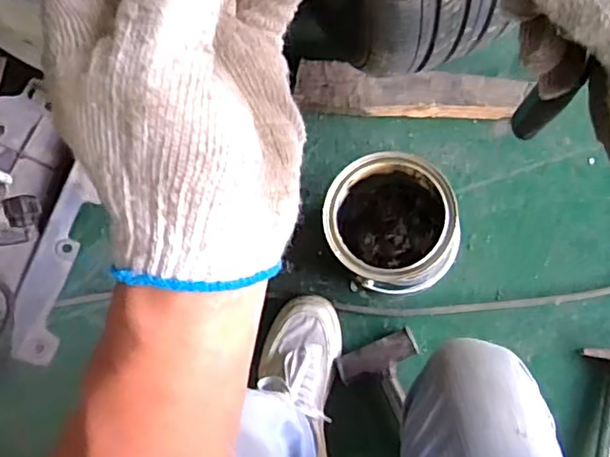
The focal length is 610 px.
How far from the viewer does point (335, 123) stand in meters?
0.930

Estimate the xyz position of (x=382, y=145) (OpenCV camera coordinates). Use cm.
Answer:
(12.0, -12.6, 91.0)

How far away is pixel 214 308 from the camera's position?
0.232 metres

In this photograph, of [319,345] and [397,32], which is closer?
[397,32]

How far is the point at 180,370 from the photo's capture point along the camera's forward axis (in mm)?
240

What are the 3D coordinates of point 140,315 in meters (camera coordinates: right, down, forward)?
(-0.057, 0.031, 0.227)

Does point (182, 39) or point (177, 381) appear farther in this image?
point (177, 381)

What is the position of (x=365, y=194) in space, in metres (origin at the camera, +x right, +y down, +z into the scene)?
(0.091, -0.049, 0.872)

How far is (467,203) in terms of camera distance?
0.859 m

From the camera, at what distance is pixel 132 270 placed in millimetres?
219

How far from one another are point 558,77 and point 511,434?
429mm

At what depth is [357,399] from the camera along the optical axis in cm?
80.0

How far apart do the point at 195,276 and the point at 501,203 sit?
27.89 inches

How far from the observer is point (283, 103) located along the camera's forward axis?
0.244m

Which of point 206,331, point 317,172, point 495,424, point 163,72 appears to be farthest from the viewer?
point 317,172

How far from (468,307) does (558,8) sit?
67.8 cm

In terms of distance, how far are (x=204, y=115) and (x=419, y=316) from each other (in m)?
0.691

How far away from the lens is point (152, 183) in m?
0.200

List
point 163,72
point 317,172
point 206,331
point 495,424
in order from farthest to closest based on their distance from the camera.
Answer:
point 317,172 > point 495,424 > point 206,331 > point 163,72

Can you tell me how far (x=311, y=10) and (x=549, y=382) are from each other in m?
0.663

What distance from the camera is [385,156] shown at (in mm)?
755

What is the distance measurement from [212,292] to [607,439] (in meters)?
0.681

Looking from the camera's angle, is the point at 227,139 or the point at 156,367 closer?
the point at 227,139
